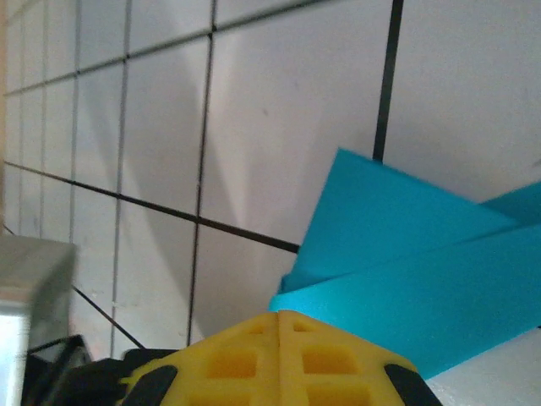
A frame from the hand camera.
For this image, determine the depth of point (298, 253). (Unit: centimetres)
13.5
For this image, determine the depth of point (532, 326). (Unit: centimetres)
8.6
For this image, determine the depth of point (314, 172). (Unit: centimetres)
13.3
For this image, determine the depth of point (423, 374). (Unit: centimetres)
10.4
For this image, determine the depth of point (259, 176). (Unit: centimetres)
15.3
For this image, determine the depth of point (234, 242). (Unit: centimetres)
16.5
